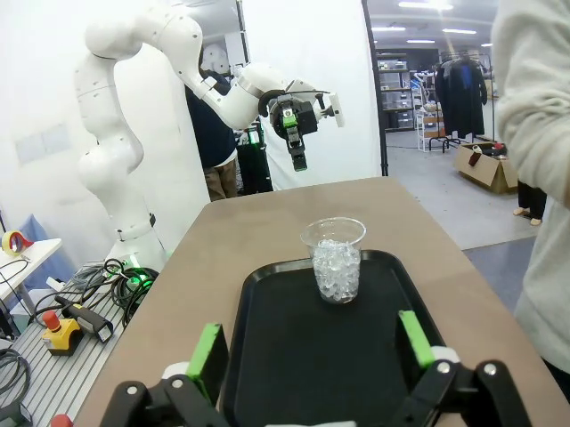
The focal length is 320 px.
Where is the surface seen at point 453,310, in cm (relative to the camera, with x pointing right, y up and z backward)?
(22.8, -11.3, -37.0)

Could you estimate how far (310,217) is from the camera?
0.74 meters

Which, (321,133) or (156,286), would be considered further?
(321,133)

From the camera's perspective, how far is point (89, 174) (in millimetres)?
670

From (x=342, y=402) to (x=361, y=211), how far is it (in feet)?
1.59

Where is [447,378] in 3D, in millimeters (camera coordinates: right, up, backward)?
(52, -47, -82)

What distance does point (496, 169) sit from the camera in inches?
99.16

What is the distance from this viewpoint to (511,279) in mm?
1585

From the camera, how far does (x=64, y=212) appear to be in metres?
2.01

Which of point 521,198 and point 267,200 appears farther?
point 521,198

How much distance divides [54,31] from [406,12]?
17.566ft

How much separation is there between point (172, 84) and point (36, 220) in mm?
1341

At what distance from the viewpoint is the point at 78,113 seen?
67.95 inches

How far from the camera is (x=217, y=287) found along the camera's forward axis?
54.5 centimetres

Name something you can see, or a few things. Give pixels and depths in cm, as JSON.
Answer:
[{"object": "iced cup", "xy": [335, 261], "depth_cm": 42.5}]

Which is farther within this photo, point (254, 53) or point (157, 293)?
point (254, 53)

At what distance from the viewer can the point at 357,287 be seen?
0.45 meters

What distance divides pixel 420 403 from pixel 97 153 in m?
0.79
